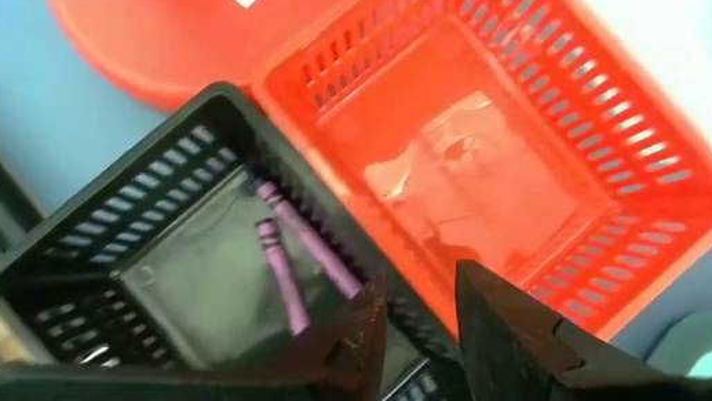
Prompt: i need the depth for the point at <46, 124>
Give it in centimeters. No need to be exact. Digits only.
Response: 21

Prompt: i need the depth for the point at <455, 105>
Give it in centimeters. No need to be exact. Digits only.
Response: 21

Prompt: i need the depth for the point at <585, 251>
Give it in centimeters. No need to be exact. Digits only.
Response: 20

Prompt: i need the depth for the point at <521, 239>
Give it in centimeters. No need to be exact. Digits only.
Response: 21

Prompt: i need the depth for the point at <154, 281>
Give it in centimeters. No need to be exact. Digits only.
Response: 21

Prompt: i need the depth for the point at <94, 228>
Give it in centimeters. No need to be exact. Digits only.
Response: 17

